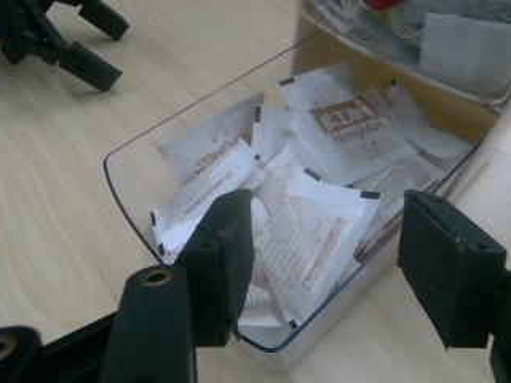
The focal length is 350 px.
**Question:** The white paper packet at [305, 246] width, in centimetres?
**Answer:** I'd estimate 3.7 cm.

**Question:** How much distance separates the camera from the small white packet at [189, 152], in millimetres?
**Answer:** Somewhere near 190 mm.

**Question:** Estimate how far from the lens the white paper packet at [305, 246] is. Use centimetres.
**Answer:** Estimated at 14.9 cm.

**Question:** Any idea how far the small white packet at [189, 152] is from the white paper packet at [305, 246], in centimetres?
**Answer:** I get 8.7 cm.

